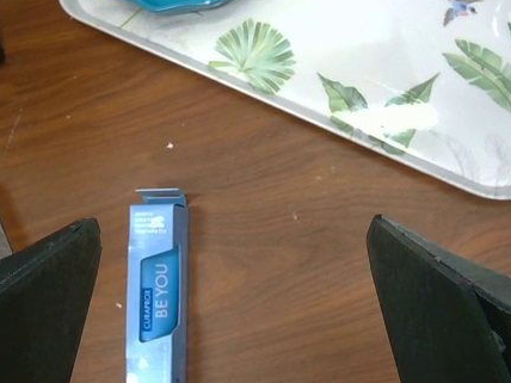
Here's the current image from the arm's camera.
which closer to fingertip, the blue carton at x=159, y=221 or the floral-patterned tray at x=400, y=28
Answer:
The blue carton.
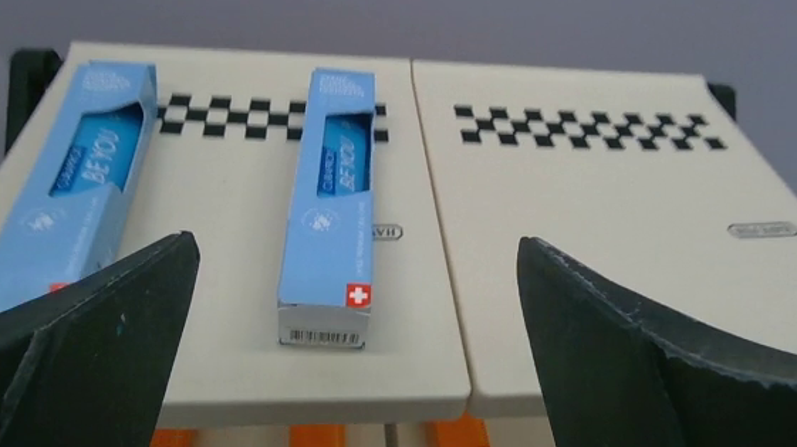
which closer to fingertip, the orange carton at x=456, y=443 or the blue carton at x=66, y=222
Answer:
The blue carton.
